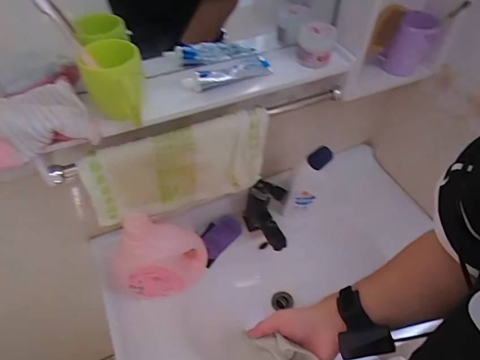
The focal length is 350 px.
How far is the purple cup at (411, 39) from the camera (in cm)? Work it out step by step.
Edge pixels: (427, 13), (395, 75)
Real size ≈ 14.4 cm
Size in the image = √((427 - 395)² + (75 - 13)²) = 70 px
Depth = focal length × real size / size in the image = 350 × 14.4 / 70 = 72.0 cm
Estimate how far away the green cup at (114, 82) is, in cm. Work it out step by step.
Edge pixels: (113, 38), (113, 120)
Real size ≈ 12.0 cm
Size in the image = 120 - 38 = 82 px
Depth = focal length × real size / size in the image = 350 × 12.0 / 82 = 51.2 cm
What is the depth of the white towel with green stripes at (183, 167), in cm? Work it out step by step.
Edge pixels: (82, 183), (267, 133)
Real size ≈ 36.3 cm
Size in the image = √((267 - 82)² + (183 - 133)²) = 192 px
Depth = focal length × real size / size in the image = 350 × 36.3 / 192 = 66.2 cm
